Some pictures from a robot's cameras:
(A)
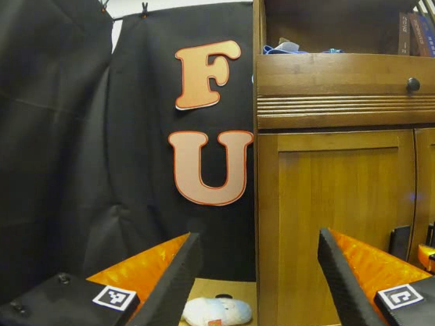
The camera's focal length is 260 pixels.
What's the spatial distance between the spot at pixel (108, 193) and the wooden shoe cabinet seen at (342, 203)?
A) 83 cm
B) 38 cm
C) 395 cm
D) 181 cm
A) 83 cm
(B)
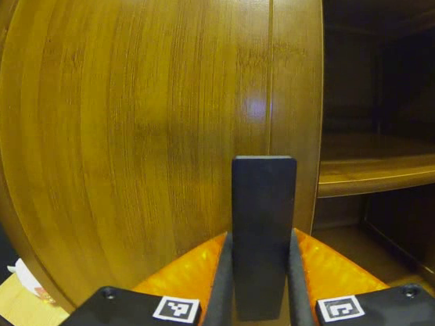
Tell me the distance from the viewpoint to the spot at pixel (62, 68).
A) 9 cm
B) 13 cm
B) 13 cm
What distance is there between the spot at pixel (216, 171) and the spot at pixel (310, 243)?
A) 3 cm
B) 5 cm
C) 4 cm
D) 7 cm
D) 7 cm
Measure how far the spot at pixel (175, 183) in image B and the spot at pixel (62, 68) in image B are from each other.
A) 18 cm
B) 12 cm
B) 12 cm
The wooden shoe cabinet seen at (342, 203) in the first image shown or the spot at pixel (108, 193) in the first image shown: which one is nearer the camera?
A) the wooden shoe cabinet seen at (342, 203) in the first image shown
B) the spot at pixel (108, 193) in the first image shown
A) the wooden shoe cabinet seen at (342, 203) in the first image shown
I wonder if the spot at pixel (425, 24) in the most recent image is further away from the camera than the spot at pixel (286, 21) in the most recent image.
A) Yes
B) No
A) Yes
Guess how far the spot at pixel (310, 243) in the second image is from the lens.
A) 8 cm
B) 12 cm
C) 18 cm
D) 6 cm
B) 12 cm
